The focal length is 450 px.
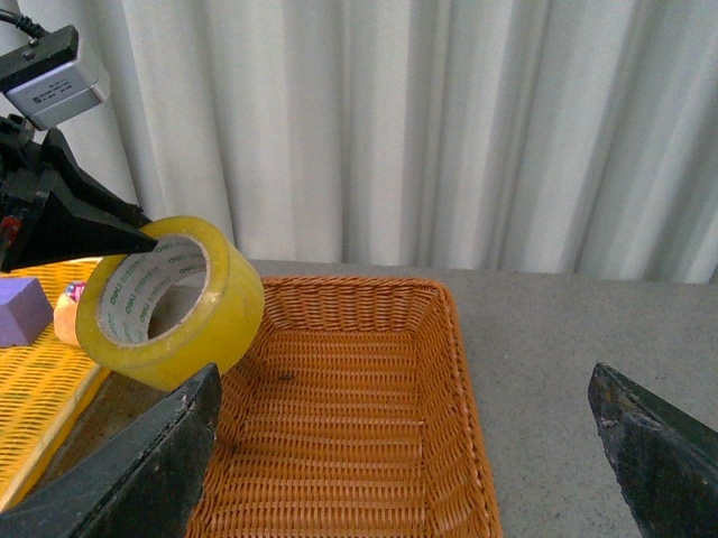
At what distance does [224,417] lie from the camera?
1.309 ft

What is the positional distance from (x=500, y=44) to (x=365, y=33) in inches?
6.60

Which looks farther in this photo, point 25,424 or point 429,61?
point 429,61

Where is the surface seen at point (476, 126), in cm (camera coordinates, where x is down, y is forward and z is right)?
(-20.1, 60.4, 15.8)

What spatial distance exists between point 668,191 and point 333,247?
0.482 metres

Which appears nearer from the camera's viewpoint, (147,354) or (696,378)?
(147,354)

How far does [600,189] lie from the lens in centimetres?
66.6

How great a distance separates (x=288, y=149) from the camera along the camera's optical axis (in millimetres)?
615

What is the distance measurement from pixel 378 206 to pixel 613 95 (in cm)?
33.8

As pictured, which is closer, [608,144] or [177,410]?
[177,410]

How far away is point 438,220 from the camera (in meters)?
0.709

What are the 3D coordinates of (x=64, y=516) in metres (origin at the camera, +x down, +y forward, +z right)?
(0.033, 0.060, -0.040)

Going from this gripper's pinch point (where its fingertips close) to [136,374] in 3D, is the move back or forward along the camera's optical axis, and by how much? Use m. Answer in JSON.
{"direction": "forward", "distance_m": 0.167}

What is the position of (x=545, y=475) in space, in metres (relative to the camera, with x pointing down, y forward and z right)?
(0.176, 0.386, 0.162)

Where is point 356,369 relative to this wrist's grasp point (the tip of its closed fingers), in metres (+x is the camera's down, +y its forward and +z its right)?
(0.080, 0.384, -0.012)

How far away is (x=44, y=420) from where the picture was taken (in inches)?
16.81

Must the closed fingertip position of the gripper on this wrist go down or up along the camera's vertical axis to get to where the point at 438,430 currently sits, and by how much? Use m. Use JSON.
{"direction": "down", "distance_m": 0.114}

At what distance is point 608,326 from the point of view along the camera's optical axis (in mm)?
576

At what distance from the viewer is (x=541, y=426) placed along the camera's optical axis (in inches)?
17.04

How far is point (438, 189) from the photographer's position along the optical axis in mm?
685

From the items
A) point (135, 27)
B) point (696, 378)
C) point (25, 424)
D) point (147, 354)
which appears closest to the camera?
point (147, 354)

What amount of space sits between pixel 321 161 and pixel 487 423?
403 mm

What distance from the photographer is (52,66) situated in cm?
23.4

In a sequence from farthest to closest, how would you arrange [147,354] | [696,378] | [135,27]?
[135,27] → [696,378] → [147,354]

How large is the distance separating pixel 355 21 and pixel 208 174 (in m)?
0.287

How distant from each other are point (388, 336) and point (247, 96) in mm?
371

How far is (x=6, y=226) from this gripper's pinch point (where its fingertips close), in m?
0.239
